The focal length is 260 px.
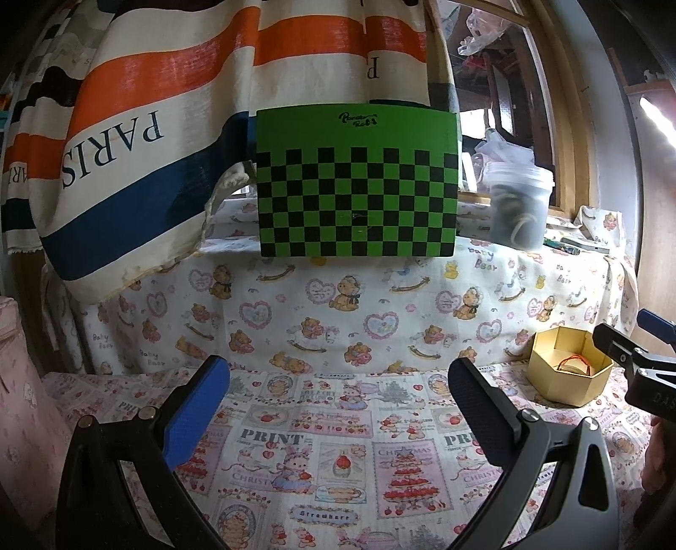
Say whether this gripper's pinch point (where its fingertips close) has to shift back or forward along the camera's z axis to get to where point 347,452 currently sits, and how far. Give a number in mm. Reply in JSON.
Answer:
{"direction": "forward", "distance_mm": 45}

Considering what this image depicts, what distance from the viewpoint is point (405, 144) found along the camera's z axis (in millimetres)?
186

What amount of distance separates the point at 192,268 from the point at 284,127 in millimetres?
172

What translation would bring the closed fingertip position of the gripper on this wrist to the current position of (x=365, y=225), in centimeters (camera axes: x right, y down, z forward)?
(2.5, -8.2, 8.1)

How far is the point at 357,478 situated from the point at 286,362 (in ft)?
0.516

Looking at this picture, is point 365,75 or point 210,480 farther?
point 365,75

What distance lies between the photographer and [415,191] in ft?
0.655

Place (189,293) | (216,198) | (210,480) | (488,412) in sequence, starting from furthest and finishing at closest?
(189,293) → (216,198) → (210,480) → (488,412)

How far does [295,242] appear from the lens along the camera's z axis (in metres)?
0.219

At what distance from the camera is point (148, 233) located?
21.2cm

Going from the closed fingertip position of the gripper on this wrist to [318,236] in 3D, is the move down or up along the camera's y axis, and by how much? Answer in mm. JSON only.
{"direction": "up", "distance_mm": 73}

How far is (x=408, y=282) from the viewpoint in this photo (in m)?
0.250

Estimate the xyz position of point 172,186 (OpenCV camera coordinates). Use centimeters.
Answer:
(-16.7, -9.8, 21.3)

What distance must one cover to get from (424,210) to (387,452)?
20.4 cm

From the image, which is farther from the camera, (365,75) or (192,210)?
(365,75)

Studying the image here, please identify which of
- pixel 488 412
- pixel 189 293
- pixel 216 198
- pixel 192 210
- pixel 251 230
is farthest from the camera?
pixel 251 230

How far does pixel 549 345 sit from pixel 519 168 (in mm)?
243

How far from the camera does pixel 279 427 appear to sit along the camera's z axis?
199 millimetres

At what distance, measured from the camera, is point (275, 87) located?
25.2 centimetres

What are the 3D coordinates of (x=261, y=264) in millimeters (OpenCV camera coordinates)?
(-73, -18, 248)

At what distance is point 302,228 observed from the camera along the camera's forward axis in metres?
0.214

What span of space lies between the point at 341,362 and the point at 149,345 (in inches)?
10.01

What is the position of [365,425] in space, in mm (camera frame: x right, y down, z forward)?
(26, 127, 205)

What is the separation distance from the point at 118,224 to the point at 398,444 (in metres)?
0.331

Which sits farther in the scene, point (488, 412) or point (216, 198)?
point (216, 198)

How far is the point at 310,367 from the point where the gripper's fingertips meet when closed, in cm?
16.6

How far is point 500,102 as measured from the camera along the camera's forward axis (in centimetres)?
71.9
